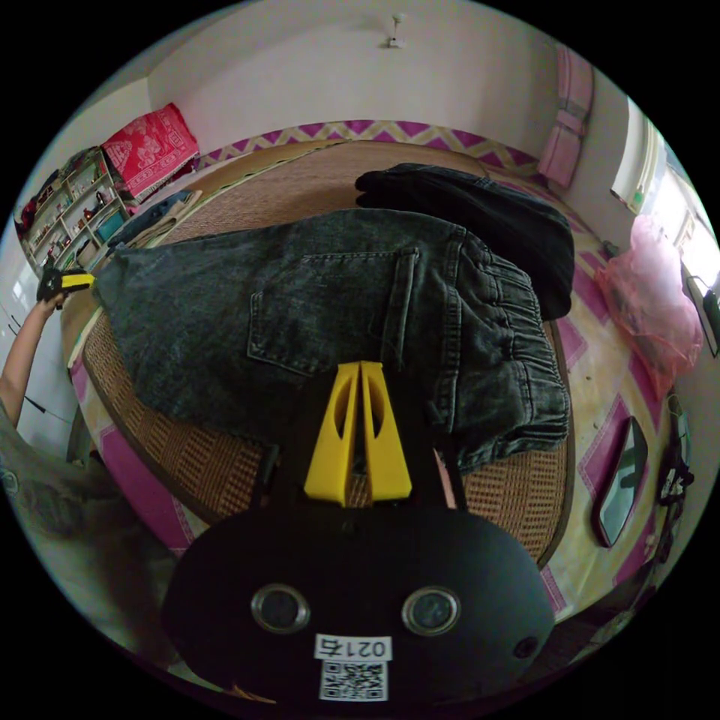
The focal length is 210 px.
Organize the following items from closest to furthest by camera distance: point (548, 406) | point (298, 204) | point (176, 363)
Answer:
1. point (548, 406)
2. point (176, 363)
3. point (298, 204)

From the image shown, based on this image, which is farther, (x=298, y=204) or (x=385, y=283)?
(x=298, y=204)

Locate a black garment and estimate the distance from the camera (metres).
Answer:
(480, 217), 0.240 metres

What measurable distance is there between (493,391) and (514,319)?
0.10 metres

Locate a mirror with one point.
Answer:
[622, 480]

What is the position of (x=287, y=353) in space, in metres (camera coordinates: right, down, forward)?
(-0.077, -0.016, 0.206)

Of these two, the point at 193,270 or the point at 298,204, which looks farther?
the point at 298,204

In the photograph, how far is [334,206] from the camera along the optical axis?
40.6 cm

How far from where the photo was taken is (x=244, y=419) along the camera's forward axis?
0.19 meters

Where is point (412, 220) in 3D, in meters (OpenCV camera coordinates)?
(0.065, -0.203, 0.246)

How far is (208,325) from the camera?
0.23 meters

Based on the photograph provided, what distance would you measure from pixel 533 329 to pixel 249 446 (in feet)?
1.06

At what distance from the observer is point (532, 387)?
154 millimetres

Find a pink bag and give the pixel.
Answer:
[652,307]

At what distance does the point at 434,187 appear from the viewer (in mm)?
256

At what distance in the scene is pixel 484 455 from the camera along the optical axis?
6.21 inches

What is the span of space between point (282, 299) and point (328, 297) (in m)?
0.06

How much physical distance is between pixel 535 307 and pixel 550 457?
17.1 centimetres

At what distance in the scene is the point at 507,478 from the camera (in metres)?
0.17

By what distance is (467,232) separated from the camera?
0.758 ft
